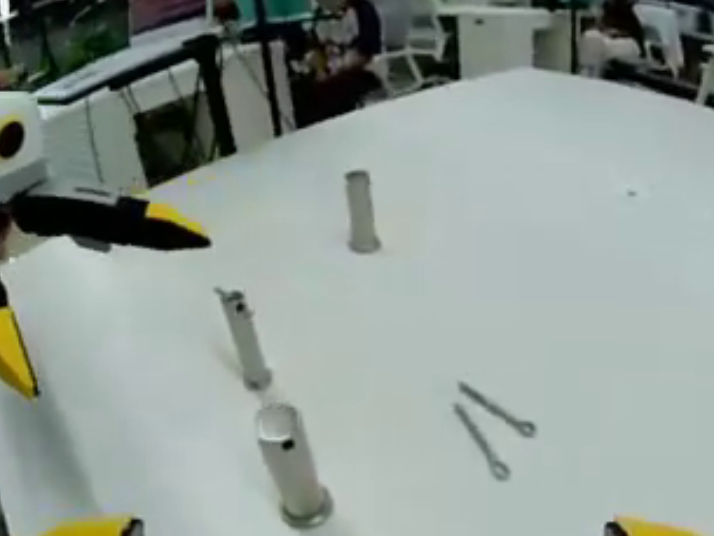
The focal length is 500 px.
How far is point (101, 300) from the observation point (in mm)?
391

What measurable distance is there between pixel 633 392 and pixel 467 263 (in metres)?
0.166

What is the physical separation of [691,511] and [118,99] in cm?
209.6

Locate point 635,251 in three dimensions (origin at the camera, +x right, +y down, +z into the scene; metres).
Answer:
(0.231, -0.018, 0.368)

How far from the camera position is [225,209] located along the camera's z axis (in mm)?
518

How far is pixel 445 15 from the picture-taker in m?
3.140

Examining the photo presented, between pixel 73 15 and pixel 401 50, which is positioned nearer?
pixel 401 50

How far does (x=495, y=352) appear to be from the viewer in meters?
0.289

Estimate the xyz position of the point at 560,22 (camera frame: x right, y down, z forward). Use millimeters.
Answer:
(1556, -1919, 3278)

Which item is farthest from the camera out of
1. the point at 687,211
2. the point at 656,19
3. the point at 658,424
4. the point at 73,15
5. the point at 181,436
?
the point at 73,15

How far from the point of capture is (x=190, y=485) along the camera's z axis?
8.95 inches

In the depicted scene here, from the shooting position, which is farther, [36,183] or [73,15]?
[73,15]

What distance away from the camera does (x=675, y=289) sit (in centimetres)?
31.9

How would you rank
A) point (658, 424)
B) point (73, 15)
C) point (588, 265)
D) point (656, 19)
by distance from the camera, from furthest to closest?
point (73, 15)
point (656, 19)
point (588, 265)
point (658, 424)

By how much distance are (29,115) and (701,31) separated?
521.5cm

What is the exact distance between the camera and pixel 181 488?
0.226m

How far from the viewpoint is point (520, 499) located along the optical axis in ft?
0.663

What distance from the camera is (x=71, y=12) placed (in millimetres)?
3987

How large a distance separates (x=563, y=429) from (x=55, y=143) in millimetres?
2068

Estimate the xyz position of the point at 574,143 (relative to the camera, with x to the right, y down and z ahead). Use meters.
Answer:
(0.285, -0.167, 0.598)

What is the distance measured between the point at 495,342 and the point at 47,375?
0.317 metres

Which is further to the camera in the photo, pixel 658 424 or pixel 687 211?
pixel 687 211

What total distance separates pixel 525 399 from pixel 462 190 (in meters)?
0.281
